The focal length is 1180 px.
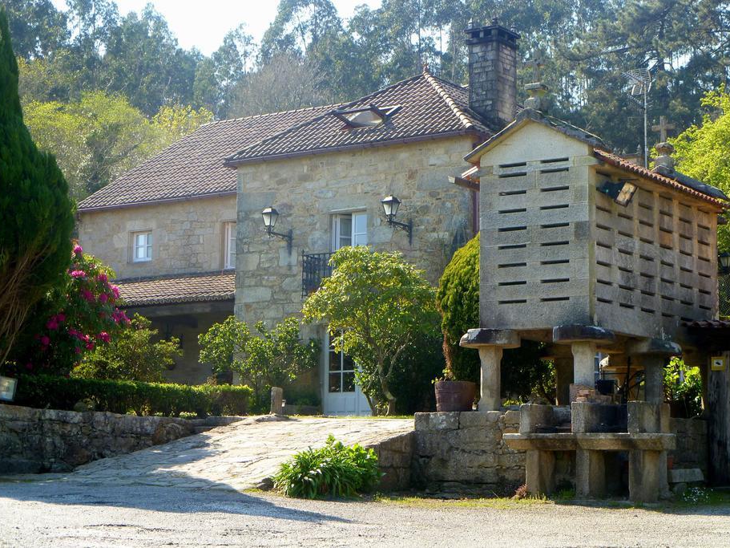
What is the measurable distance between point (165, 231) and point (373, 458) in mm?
14134

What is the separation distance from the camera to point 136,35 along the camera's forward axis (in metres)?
59.0

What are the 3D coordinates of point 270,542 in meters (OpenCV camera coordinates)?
(-0.68, 1.94, 8.54)

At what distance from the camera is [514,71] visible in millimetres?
22892

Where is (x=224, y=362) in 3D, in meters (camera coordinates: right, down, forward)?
(-2.60, 1.63, 21.95)

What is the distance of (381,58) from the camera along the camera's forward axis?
1972 inches

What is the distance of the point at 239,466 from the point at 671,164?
22.6ft

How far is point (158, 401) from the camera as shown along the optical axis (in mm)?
16952

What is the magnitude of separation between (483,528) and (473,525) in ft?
0.63

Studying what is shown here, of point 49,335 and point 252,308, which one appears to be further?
point 252,308

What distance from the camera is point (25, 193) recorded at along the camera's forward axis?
1338 centimetres

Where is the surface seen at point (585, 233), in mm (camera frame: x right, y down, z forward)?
(2484, -461, 13345)

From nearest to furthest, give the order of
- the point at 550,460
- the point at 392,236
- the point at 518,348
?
the point at 550,460
the point at 518,348
the point at 392,236

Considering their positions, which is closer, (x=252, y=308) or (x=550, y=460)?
(x=550, y=460)

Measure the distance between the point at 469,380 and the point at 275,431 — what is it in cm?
267

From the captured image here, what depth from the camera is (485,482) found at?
13.9 meters

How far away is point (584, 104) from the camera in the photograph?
1596 inches

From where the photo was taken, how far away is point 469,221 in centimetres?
2080

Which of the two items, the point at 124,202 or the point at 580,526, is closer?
the point at 580,526

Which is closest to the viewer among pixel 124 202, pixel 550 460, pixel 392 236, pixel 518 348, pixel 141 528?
pixel 141 528

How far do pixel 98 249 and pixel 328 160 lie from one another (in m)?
7.35

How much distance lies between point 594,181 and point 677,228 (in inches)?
79.2

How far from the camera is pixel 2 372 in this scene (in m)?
15.5
